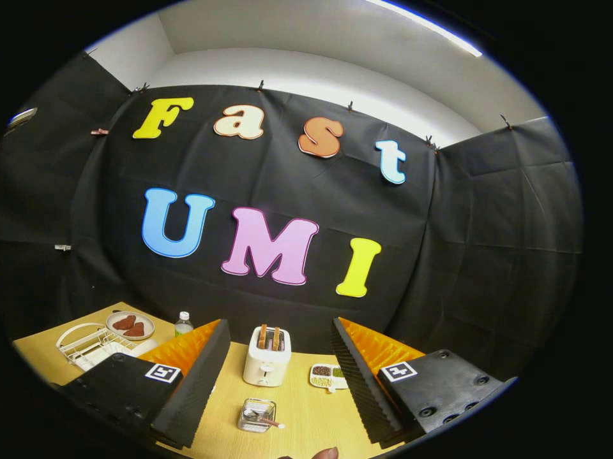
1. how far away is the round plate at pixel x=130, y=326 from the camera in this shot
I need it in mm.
479
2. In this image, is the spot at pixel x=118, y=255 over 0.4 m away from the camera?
yes
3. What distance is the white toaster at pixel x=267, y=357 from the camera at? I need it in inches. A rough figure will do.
17
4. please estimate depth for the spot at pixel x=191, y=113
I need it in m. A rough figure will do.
0.77
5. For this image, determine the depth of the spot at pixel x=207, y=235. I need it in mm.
773
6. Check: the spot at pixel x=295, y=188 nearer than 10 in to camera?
no
